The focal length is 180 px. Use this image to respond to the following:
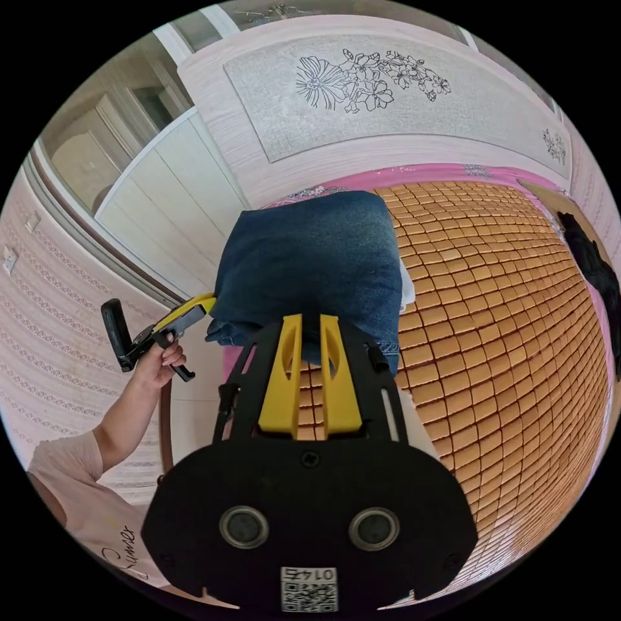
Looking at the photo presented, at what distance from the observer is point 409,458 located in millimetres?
41

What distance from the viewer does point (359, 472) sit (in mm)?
40

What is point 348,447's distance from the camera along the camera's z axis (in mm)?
47

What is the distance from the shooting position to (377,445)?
0.047 m

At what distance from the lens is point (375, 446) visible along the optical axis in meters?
0.047

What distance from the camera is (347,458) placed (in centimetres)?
4.4

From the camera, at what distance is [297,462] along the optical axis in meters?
0.044

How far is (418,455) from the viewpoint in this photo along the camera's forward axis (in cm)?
4.2

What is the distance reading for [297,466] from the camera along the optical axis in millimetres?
43
